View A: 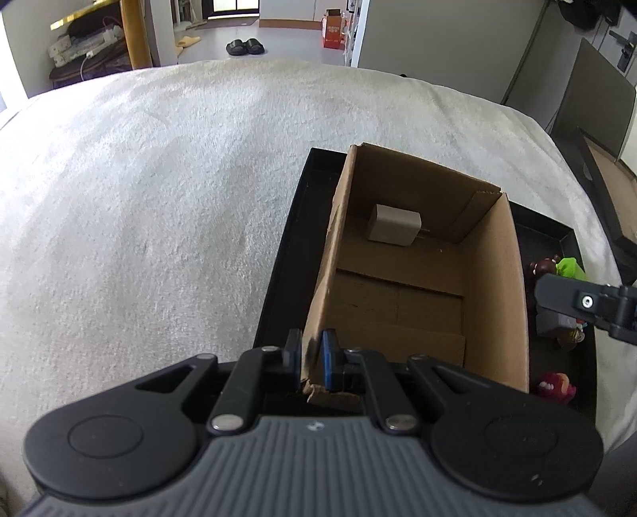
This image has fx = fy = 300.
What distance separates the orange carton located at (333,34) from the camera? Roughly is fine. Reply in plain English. 162 centimeters.
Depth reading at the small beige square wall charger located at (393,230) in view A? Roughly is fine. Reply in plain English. Roughly 28 centimeters from the viewpoint.
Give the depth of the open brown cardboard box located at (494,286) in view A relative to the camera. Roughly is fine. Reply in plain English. Somewhere near 23 centimeters.
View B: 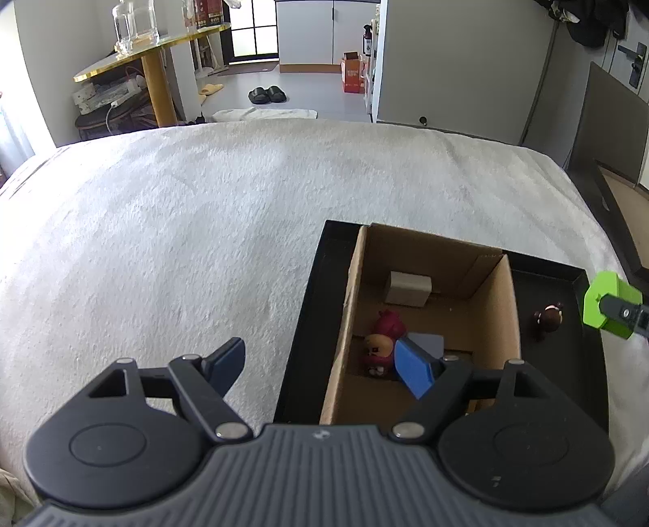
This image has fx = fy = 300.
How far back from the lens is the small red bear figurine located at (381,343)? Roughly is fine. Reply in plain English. 28 centimeters.
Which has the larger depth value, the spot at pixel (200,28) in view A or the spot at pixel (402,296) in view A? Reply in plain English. The farther one is the spot at pixel (200,28) in view A.
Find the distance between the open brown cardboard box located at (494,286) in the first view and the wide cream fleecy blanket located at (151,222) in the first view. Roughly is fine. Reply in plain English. Estimated: 36 centimeters.
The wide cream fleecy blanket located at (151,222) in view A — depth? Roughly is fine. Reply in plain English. 30 centimeters from the camera.
